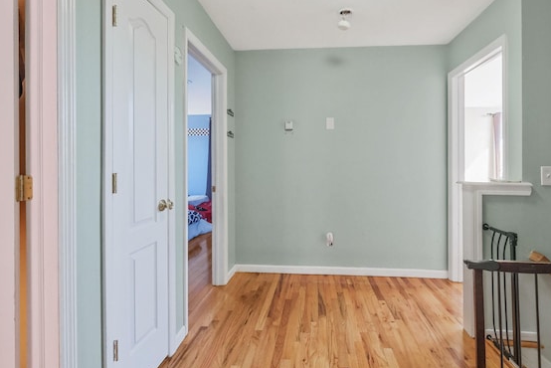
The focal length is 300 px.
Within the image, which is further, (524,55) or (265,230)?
(265,230)

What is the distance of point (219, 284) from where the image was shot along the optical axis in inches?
121

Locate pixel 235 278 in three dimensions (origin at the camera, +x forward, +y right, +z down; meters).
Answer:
(3.24, -0.43, 1.03)

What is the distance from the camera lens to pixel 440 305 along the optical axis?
8.33 feet

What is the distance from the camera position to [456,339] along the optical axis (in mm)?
2027

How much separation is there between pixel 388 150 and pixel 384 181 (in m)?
0.34

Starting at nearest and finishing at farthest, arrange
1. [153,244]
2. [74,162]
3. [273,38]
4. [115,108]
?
1. [74,162]
2. [115,108]
3. [153,244]
4. [273,38]

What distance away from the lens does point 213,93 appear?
304 cm

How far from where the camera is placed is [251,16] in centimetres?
261

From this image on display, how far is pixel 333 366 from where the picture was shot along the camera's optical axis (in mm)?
1776

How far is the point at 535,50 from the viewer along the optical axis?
193 cm

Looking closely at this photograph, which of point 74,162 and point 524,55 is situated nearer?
point 74,162

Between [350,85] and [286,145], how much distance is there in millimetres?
979

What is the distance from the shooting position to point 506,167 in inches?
83.5

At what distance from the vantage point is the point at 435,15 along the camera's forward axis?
249 cm

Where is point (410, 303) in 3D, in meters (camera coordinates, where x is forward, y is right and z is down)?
(2.59, 1.20, 1.06)

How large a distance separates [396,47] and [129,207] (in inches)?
121

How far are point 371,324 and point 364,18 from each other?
259cm

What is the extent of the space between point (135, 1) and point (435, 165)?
3014 mm

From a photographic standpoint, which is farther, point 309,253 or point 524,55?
point 309,253

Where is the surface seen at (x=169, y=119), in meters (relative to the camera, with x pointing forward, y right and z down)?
(1.87, -0.66, -0.40)

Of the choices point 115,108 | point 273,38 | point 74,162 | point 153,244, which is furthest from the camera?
point 273,38

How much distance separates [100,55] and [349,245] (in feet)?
9.29
